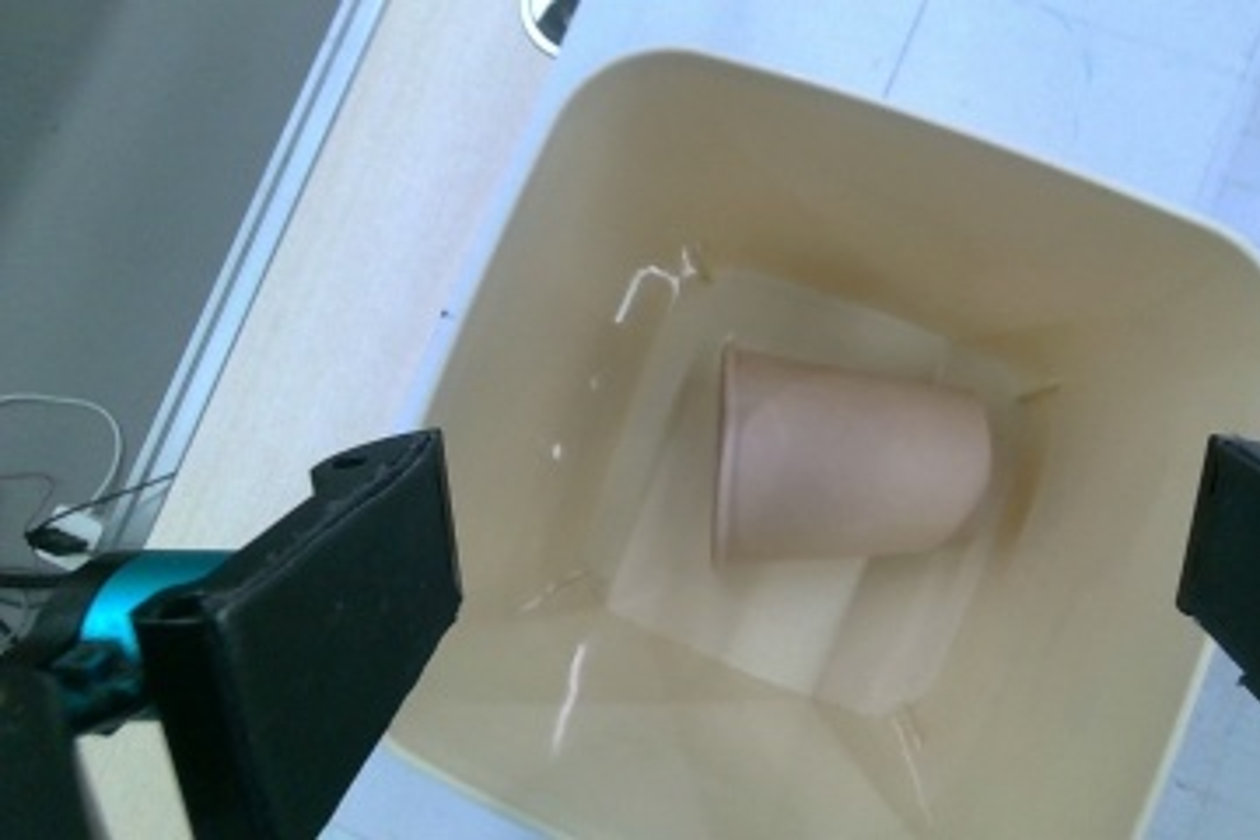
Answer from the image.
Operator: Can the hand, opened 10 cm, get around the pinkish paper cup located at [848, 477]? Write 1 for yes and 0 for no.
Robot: 1
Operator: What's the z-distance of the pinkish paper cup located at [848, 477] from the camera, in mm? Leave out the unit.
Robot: 225
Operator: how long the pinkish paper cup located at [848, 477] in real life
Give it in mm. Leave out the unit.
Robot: 85
